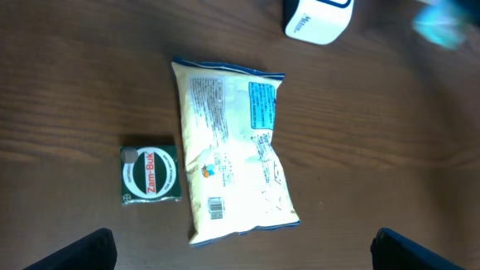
Query: Seen in the photo, is the small green box at column 150, row 161 positioned left or right of the packet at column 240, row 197?
Result: Left
Query: The small green box at column 150, row 161 narrower than 12 cm?
Result: Yep
